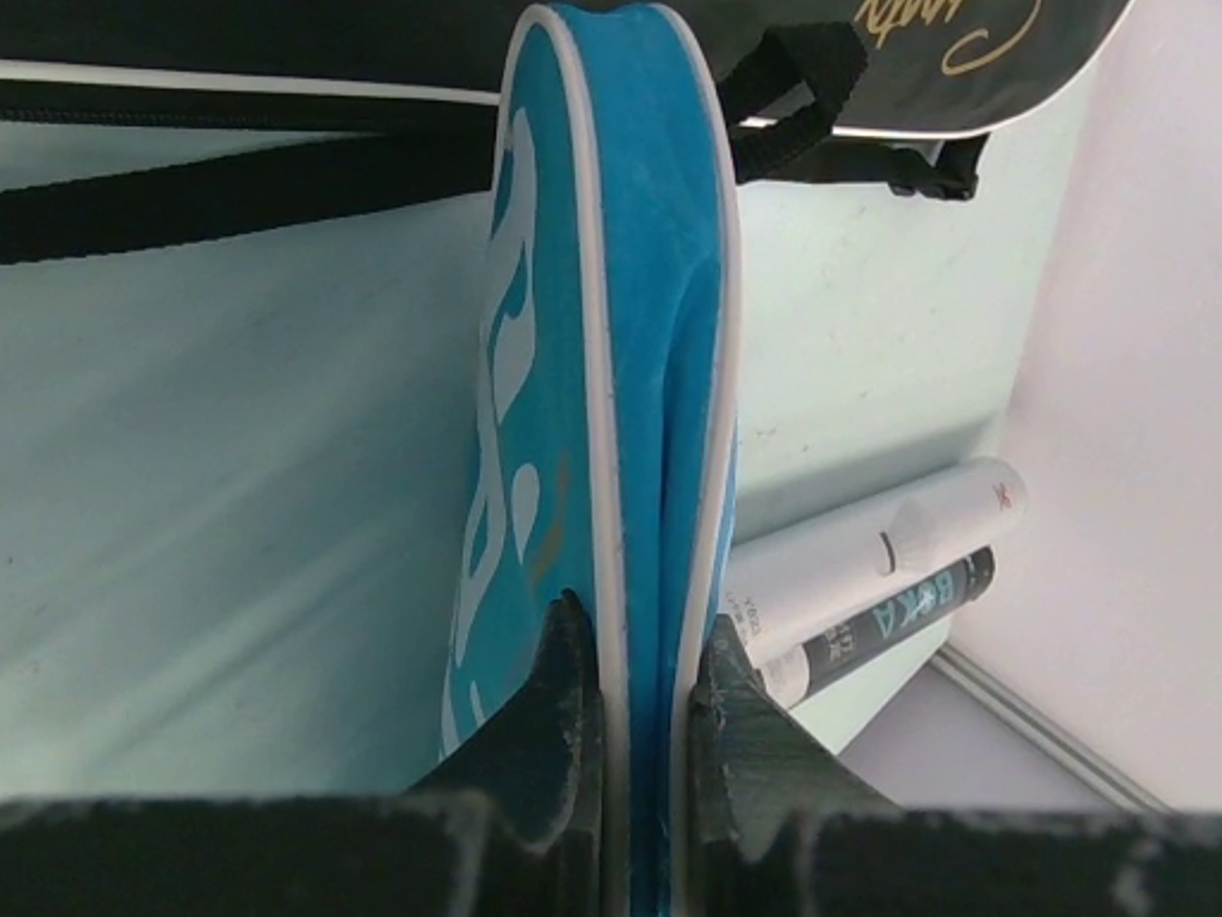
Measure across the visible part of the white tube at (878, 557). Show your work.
Real size ~ 6.2 cm
Edges: (850, 504), (896, 591)
Apparent size = sqrt((896 - 850)**2 + (591 - 504)**2) = 98 px
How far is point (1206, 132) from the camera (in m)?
0.513
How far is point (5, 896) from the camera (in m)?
0.033
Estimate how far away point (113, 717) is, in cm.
29.1
